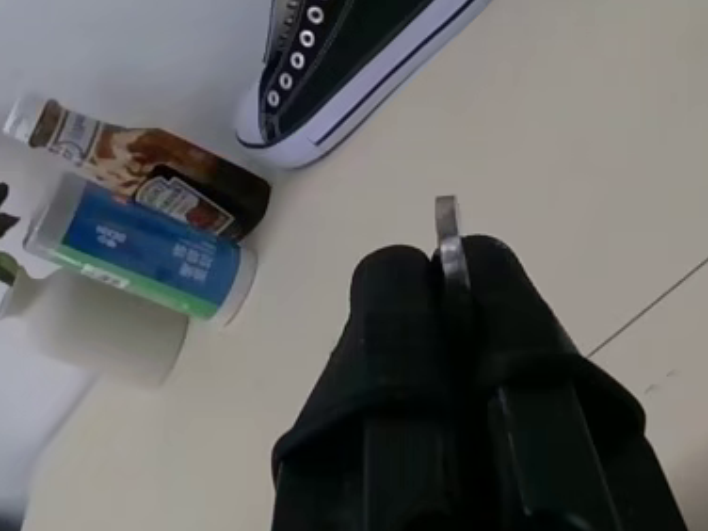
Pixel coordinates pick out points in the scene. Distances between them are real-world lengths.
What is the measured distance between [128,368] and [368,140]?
0.278m

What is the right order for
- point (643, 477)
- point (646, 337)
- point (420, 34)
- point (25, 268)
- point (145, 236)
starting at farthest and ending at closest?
1. point (25, 268)
2. point (145, 236)
3. point (420, 34)
4. point (646, 337)
5. point (643, 477)

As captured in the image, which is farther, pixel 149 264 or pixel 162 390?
pixel 162 390

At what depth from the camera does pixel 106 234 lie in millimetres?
475

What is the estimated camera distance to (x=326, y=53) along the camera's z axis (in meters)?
0.451

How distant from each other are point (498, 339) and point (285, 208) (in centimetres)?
45.8

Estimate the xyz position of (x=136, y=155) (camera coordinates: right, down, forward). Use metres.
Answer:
(-0.150, -0.077, 0.514)

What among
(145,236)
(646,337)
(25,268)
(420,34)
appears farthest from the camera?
(25,268)

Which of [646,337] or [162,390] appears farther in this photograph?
[162,390]

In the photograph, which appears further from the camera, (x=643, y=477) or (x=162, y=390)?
(x=162, y=390)

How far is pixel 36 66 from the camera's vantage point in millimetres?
561

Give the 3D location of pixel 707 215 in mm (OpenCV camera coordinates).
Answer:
(104, -15, 218)

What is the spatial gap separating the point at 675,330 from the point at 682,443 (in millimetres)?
32

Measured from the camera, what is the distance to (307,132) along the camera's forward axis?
1.565 ft

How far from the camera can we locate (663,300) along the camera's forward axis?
0.221 meters

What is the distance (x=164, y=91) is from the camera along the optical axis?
0.583 metres

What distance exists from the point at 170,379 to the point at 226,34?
26.8 centimetres

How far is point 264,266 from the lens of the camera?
51.4 cm

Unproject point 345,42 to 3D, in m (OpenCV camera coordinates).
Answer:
(-0.005, -0.133, 0.438)

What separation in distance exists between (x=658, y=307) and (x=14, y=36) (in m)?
0.507

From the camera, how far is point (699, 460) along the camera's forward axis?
0.193 metres

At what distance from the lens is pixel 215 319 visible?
526 millimetres
